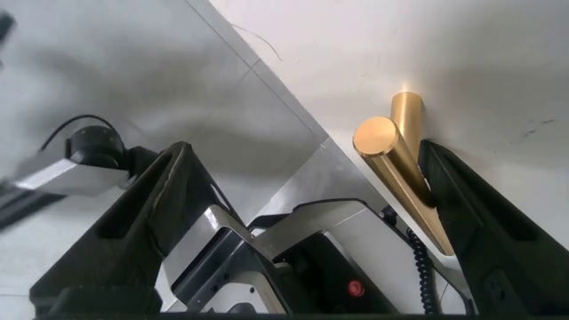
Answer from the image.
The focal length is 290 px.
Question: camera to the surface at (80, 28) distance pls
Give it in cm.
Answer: The depth of the surface at (80, 28) is 47.8 cm.

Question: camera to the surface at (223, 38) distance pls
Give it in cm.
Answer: The depth of the surface at (223, 38) is 57.7 cm.

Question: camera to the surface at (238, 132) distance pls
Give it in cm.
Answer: The depth of the surface at (238, 132) is 74.3 cm.

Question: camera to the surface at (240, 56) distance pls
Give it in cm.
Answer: The depth of the surface at (240, 56) is 61.4 cm.

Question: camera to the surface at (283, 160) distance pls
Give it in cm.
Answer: The depth of the surface at (283, 160) is 87.5 cm.

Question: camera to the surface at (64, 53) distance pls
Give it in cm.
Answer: The depth of the surface at (64, 53) is 49.2 cm.

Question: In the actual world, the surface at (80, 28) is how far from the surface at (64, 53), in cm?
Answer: The distance from the surface at (80, 28) to the surface at (64, 53) is 5.5 cm.

